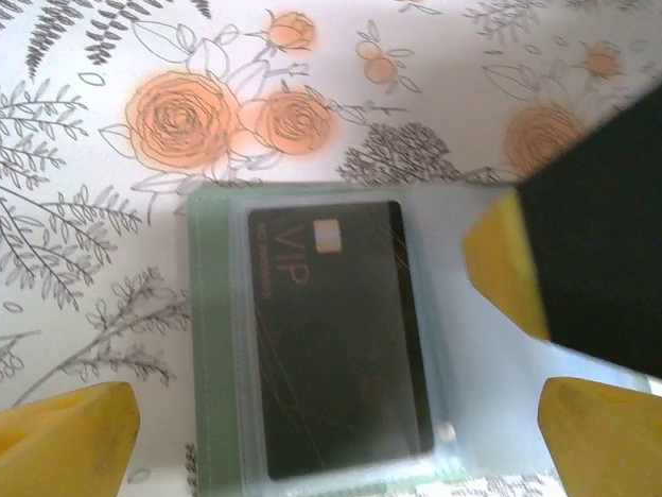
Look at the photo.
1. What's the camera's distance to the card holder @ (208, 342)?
138 mm
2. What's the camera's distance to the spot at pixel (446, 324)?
143 mm
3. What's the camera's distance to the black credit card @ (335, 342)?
135 mm
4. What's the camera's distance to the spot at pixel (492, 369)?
144 mm
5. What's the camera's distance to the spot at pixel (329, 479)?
129 mm
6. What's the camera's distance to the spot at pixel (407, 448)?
134 mm
